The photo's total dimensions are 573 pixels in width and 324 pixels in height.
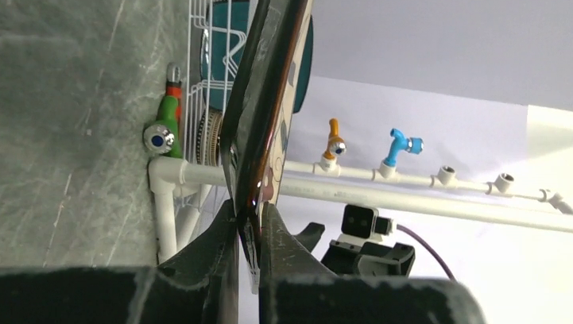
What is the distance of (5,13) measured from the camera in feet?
0.646

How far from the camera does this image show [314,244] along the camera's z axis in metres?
0.429

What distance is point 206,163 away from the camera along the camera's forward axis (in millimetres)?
597

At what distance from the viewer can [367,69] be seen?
3.156 feet

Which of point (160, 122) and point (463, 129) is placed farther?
point (463, 129)

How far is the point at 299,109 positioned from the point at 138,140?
29.8cm

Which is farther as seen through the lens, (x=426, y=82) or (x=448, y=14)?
(x=426, y=82)

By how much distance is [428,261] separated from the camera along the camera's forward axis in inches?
35.61

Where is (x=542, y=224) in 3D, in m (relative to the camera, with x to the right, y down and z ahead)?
(0.324, 0.079, 0.445)

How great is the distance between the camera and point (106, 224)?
35.8 cm

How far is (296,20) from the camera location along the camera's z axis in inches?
4.68

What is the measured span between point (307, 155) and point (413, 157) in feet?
0.976

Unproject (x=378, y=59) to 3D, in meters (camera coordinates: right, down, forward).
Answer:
(0.241, -0.268, 0.915)

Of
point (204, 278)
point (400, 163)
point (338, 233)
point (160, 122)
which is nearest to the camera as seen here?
point (204, 278)

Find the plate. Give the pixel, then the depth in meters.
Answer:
(268, 94), 0.118 meters

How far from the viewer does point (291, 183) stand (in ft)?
1.471

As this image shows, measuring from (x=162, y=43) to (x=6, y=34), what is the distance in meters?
0.259

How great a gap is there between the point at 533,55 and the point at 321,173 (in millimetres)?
569
